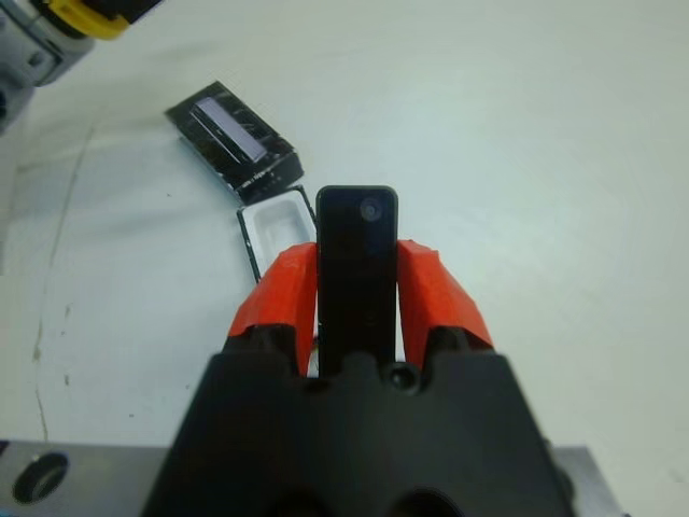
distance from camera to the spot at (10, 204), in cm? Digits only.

25.8

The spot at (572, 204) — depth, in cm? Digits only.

21.5

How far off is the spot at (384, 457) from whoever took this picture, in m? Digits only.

0.045

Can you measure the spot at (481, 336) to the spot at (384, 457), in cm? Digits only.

3.8

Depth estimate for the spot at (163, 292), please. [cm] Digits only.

21.3

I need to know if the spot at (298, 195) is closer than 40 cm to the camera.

yes

